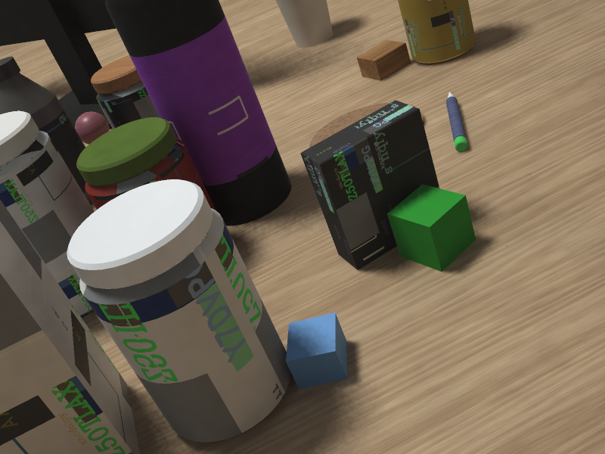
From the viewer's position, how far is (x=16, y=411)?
317mm

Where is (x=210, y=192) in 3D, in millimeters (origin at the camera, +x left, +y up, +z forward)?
(73, 27, 523)

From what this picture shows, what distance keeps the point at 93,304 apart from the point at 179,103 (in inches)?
8.33

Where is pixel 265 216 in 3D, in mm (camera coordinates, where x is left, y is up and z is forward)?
(30, 8, 532)

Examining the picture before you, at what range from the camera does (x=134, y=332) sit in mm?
306

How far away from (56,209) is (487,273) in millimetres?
293

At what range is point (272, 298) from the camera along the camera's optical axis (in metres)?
0.441

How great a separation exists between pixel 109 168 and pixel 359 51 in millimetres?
422

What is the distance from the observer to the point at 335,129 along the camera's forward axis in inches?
24.05

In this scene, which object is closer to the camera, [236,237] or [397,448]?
[397,448]

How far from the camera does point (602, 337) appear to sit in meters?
0.328

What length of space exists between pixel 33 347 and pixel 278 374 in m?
0.124

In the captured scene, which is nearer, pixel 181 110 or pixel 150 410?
pixel 150 410

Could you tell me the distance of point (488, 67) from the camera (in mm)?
622

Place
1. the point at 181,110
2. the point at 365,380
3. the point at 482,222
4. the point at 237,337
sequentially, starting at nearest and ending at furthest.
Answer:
the point at 237,337, the point at 365,380, the point at 482,222, the point at 181,110

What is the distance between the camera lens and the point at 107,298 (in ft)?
0.982

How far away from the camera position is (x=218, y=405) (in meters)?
0.333
